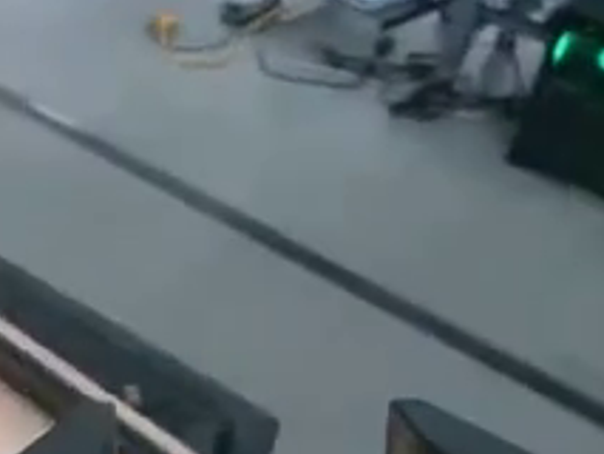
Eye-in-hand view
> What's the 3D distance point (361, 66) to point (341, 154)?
approx. 1.9 feet
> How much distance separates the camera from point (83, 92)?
approx. 9.1 feet
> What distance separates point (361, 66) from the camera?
approx. 10.7 feet
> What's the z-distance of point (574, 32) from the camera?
approx. 9.0 feet
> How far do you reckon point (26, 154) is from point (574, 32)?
approx. 5.1 feet
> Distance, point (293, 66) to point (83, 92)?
approx. 2.6 feet
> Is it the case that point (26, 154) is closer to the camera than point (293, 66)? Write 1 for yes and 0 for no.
1
